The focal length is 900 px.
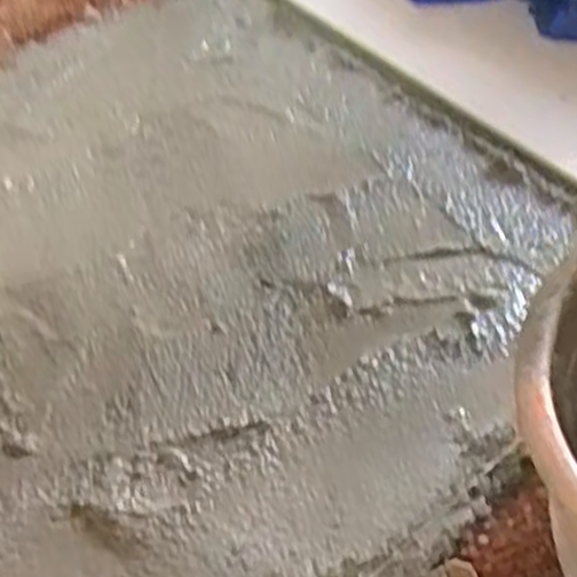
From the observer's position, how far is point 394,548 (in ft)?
1.842

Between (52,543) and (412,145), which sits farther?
(412,145)

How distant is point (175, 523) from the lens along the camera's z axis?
0.570 m

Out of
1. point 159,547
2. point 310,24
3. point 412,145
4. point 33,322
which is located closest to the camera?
point 159,547

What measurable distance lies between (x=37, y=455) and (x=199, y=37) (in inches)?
18.39

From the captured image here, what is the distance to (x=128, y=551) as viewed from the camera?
0.560 meters

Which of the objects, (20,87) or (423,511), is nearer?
(423,511)

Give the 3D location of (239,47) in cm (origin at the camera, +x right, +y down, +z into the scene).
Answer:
(-4.7, -23.7, 89.3)

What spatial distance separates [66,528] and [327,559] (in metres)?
0.164

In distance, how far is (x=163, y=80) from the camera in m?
0.859

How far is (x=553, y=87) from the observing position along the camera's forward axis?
2.992ft

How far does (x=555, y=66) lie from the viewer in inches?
36.07

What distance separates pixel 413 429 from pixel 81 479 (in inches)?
8.82

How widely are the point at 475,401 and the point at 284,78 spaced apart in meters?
0.384

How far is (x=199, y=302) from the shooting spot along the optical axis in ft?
2.301

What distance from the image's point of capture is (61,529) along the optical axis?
567mm

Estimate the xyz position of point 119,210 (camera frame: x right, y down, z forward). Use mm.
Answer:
(-141, -66, 765)

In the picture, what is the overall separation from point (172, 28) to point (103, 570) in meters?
0.559

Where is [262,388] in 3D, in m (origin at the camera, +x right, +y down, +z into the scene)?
(-0.018, 0.072, 0.647)

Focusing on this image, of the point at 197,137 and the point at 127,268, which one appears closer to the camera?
the point at 127,268

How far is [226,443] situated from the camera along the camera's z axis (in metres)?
0.612

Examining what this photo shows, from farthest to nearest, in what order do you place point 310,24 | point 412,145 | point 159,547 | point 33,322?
1. point 310,24
2. point 412,145
3. point 33,322
4. point 159,547

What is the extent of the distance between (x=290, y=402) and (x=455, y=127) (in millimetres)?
333
